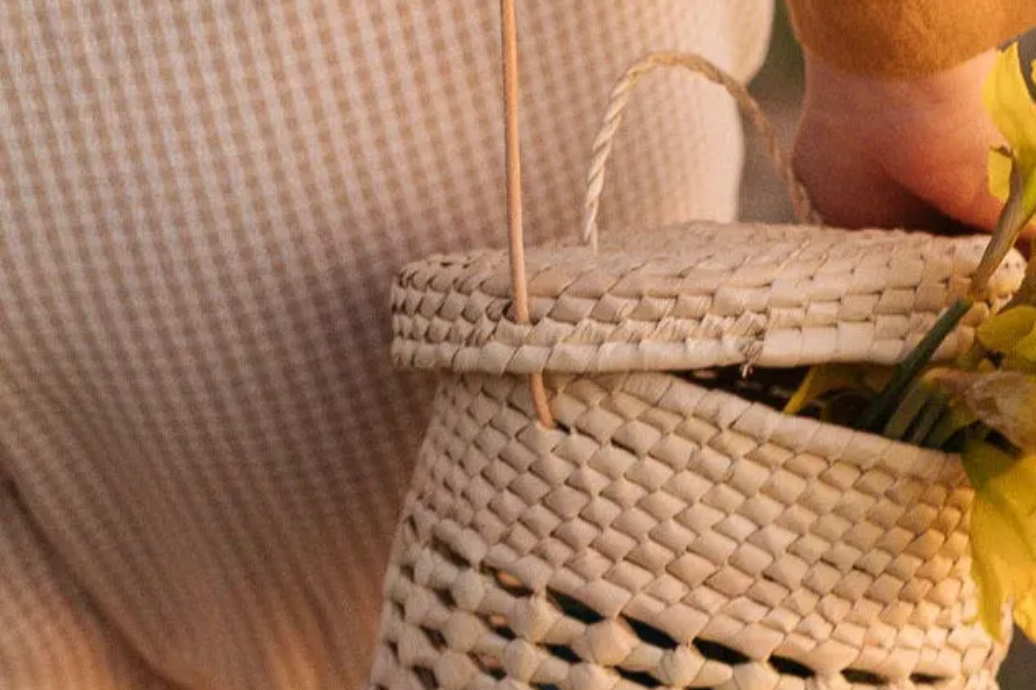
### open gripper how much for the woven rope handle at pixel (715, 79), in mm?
About 63 millimetres across.

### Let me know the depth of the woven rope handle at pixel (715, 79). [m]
1.008 metres from the camera.

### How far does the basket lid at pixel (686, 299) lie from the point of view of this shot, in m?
Somewhere near 0.895 metres.

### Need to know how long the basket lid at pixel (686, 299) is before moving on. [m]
I'd say 0.167 metres.

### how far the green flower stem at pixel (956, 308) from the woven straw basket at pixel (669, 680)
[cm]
I get 12.6 centimetres.

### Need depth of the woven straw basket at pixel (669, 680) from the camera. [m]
0.913 metres or so.

